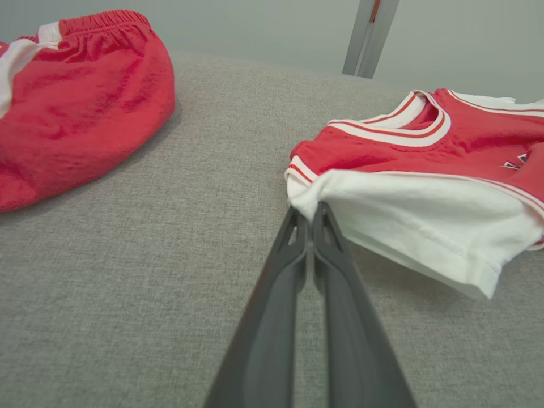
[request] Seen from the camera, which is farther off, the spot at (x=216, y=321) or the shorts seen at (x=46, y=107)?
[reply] The shorts seen at (x=46, y=107)
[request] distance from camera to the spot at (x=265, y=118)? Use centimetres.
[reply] Approx. 24.4 centimetres
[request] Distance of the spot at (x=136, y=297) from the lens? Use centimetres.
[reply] Approx. 13.9 centimetres
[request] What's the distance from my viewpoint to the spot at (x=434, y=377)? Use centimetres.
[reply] Approx. 12.4 centimetres
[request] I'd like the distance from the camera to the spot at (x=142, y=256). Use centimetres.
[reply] Approx. 15.2 centimetres
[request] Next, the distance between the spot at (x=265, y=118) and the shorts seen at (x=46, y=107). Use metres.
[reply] Approx. 0.149 metres
